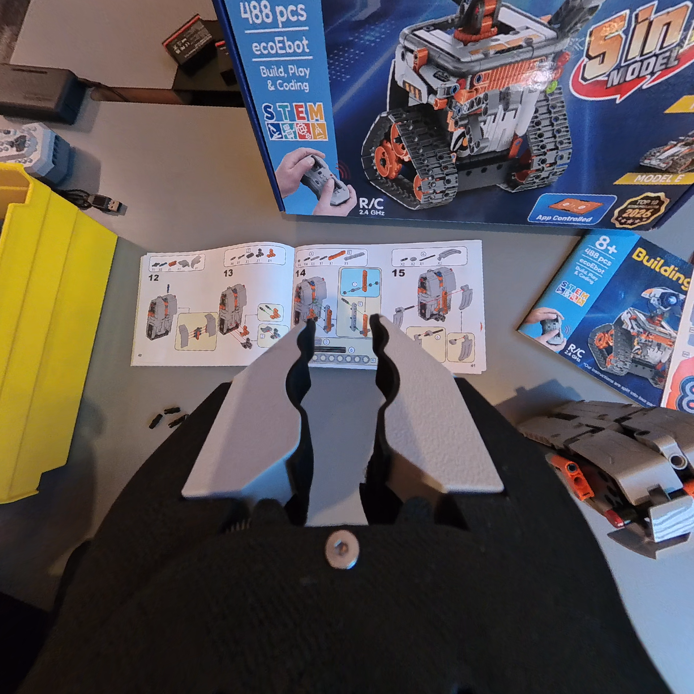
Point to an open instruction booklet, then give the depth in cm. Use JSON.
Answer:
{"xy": [225, 304], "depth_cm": 30.2}

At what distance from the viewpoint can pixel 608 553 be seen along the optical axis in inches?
9.18

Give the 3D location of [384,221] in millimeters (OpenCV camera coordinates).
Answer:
(38, -128, 296)

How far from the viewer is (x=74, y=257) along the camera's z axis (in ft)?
0.97

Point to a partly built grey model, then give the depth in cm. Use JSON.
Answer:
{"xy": [619, 462], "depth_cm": 14.9}

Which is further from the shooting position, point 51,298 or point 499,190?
point 51,298

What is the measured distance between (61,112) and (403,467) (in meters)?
0.56

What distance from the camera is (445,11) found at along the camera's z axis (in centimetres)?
15.6

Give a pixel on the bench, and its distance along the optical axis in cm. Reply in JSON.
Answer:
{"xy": [180, 176], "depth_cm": 34.1}

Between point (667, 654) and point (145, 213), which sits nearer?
point (667, 654)

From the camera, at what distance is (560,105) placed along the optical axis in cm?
17.9

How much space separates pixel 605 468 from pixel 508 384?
0.12 meters

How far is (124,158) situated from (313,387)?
14.50 inches

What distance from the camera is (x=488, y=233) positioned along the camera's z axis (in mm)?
278

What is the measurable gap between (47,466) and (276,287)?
29.6 centimetres

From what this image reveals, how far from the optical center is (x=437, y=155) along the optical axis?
21.6 centimetres

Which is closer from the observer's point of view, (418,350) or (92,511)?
(418,350)

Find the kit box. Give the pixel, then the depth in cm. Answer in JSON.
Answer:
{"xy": [469, 112], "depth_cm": 19.1}

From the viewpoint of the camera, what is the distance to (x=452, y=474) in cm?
6.6

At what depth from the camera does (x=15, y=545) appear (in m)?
0.32

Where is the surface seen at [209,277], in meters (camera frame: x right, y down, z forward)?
(-0.148, -0.075, 0.313)
